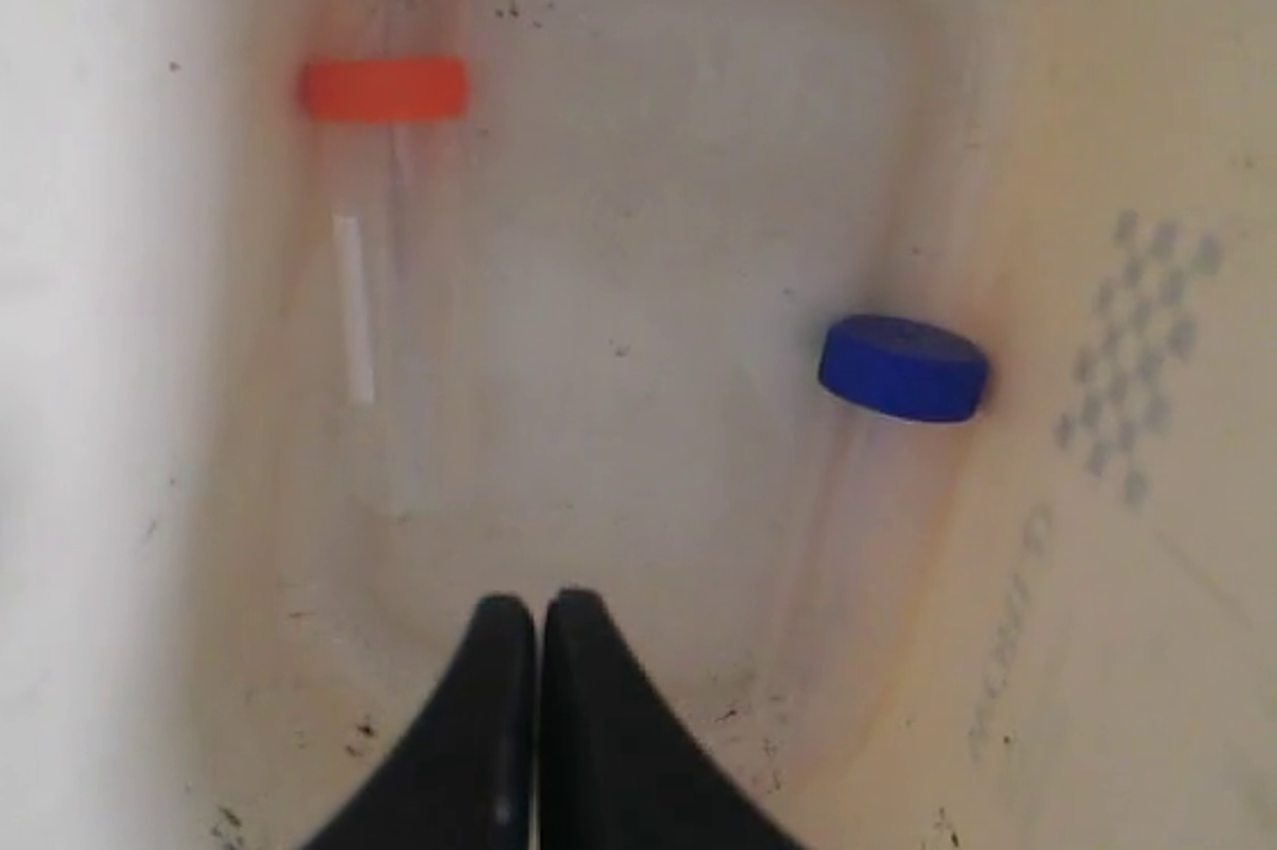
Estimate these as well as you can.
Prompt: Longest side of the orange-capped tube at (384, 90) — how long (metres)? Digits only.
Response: 0.037

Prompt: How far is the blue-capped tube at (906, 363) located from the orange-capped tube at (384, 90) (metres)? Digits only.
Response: 0.122

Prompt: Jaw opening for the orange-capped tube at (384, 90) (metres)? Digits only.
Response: 0.014

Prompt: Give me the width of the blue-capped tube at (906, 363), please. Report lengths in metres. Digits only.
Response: 0.032

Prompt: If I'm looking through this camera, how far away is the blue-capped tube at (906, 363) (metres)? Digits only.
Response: 0.235

